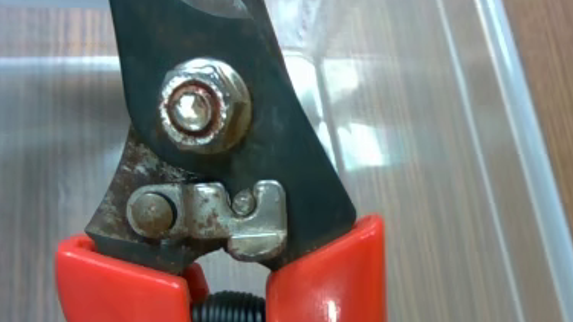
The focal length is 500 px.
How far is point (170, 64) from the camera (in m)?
0.067
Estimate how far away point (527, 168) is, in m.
0.237
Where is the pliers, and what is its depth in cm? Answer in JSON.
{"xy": [226, 182], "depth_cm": 7.0}
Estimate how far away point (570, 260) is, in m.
0.232
